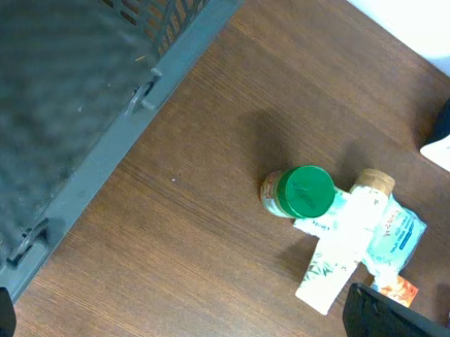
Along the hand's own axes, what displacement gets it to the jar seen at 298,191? right by 141 mm; down by 112 mm; forward by 291 mm
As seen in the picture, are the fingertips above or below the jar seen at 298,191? below
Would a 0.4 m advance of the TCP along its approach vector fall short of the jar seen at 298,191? no
